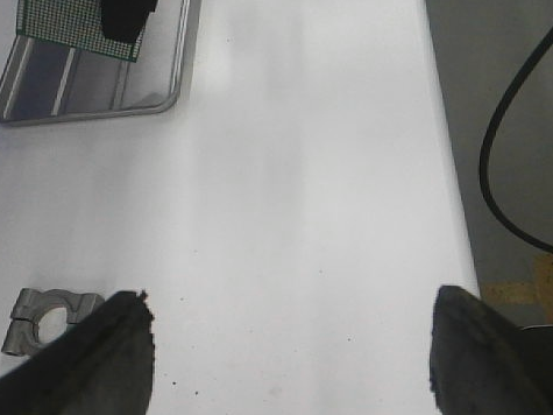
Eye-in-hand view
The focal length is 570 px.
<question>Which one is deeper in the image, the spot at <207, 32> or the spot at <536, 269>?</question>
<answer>The spot at <536, 269></answer>
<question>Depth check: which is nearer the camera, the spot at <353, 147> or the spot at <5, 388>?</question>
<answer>The spot at <5, 388></answer>
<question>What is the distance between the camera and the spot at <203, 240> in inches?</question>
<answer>14.1 inches</answer>
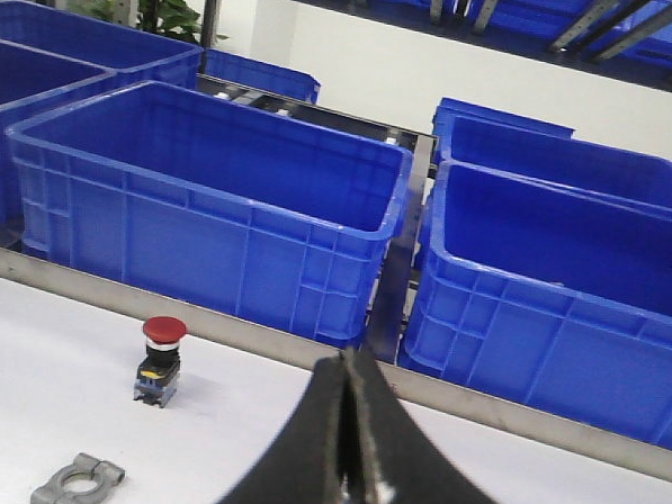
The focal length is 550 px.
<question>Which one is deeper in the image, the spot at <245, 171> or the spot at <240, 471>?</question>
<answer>The spot at <245, 171></answer>
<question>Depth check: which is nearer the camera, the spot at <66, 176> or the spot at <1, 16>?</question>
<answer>The spot at <66, 176></answer>
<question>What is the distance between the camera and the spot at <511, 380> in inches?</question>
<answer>23.6 inches</answer>
